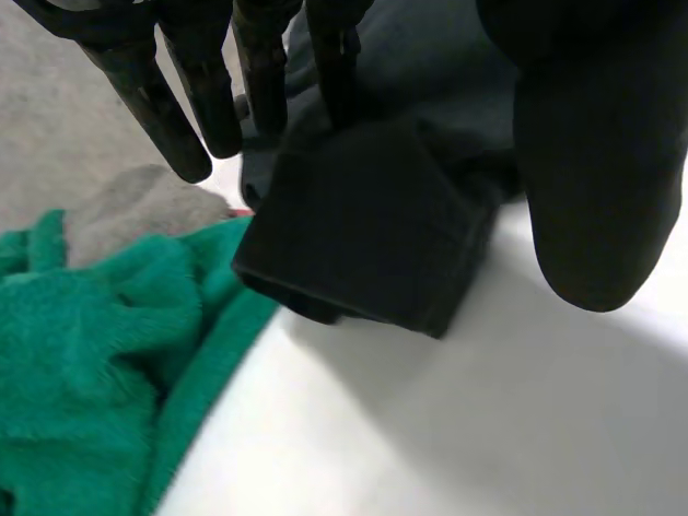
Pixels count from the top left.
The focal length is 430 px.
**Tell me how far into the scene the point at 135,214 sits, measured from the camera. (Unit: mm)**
282 mm

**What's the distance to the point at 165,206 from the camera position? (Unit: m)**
0.280 m

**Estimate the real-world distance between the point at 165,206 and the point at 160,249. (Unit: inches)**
2.6 in

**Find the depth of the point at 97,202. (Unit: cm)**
31.8 cm

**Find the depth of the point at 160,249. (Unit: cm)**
22.5 cm

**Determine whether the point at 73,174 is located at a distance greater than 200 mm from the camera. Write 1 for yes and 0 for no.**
1

